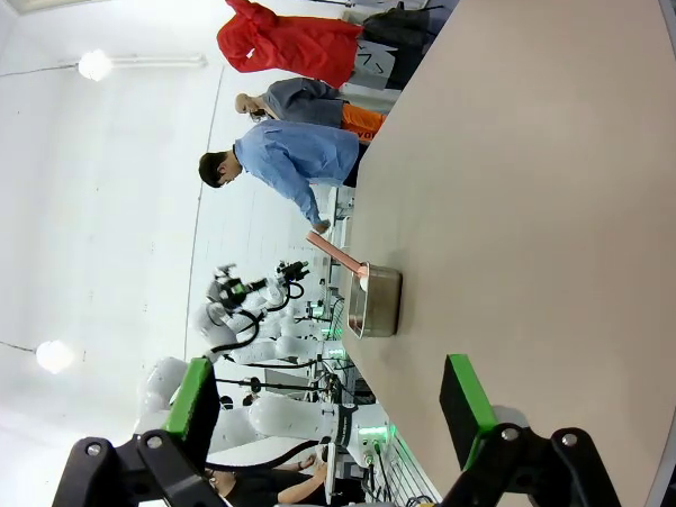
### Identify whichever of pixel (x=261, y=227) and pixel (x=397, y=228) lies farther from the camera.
pixel (x=261, y=227)

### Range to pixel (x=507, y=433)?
~102 millimetres

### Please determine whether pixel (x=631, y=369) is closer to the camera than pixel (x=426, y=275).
yep

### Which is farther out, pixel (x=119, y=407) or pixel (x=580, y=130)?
pixel (x=119, y=407)

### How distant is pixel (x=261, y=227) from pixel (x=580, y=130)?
~4815 millimetres

